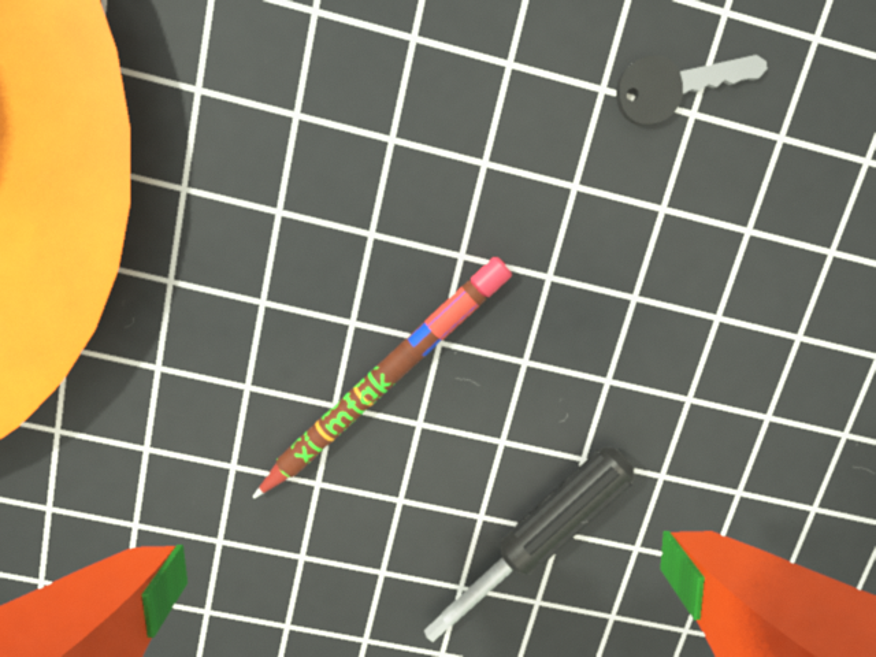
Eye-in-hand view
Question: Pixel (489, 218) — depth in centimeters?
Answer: 19.5cm

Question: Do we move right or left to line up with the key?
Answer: Right

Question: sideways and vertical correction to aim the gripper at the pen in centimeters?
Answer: 1.2cm to the left, 1.2cm up

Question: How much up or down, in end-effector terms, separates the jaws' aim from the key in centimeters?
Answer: 10.8cm up

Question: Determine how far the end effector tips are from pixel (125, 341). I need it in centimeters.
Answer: 14.5cm

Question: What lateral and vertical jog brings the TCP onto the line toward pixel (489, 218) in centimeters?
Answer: 2.3cm to the right, 6.5cm up

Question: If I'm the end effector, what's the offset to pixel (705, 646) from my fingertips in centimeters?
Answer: 11.7cm to the right, 11.1cm down, 9.7cm forward

